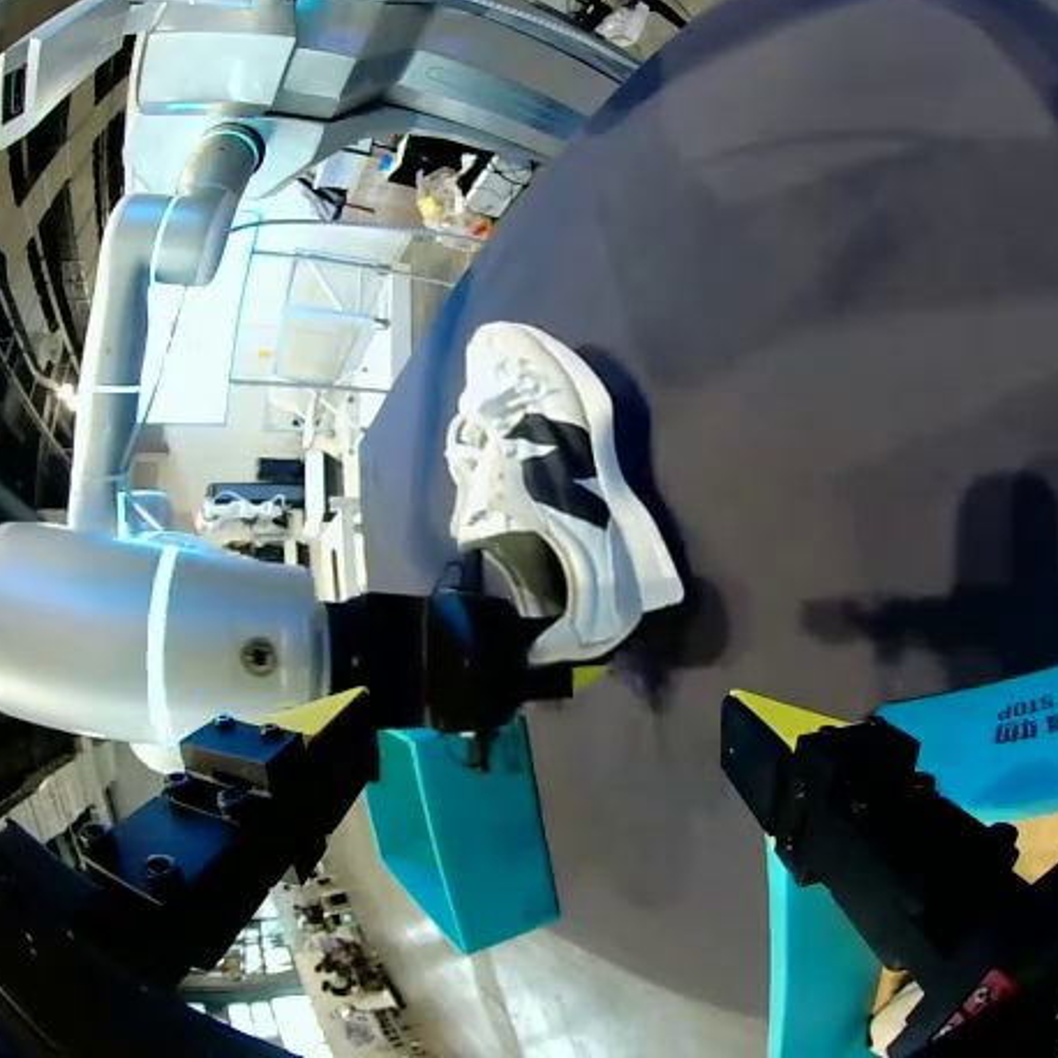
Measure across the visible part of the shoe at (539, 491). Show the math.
Actual span ≈ 13.0 cm
Endpoints: (451, 526), (617, 462)
Apparent span = sqrt((617 - 451)^2 + (526 - 462)^2) = 178 px
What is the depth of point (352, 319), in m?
3.11
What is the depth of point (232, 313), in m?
1.73
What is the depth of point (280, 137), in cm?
51.7
